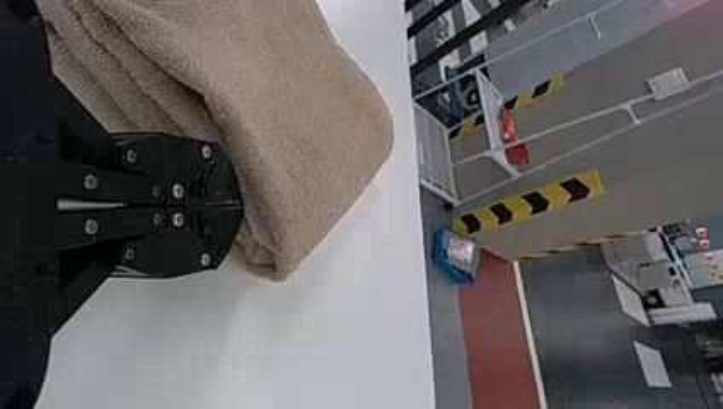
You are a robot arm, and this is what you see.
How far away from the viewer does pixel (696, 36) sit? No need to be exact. about 1.6 m
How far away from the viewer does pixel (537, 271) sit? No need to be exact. about 3.2 m
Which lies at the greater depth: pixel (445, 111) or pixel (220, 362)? pixel (445, 111)
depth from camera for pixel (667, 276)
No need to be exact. about 6.7 m
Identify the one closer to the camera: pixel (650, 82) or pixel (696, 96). pixel (696, 96)
